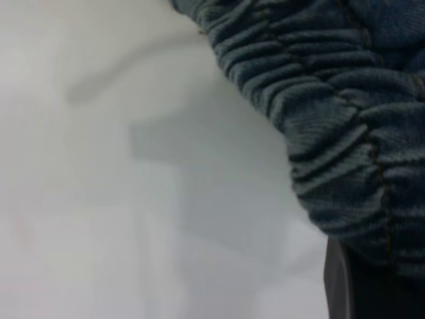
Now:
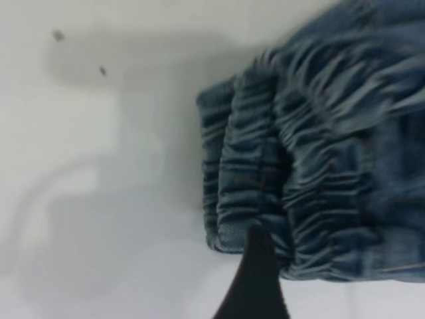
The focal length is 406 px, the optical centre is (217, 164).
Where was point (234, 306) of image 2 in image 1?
on the gripper
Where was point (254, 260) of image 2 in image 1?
on the gripper
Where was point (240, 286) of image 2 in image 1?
on the gripper
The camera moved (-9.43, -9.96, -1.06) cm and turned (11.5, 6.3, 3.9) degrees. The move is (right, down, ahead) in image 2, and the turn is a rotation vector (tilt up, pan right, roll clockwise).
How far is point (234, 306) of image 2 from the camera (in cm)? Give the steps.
In image 1: it moves with the camera, so can't triangulate
Depth by eye: about 8.4 cm
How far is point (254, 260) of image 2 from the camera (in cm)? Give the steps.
In image 1: it moves with the camera, so can't triangulate
Depth by eye: about 10.3 cm
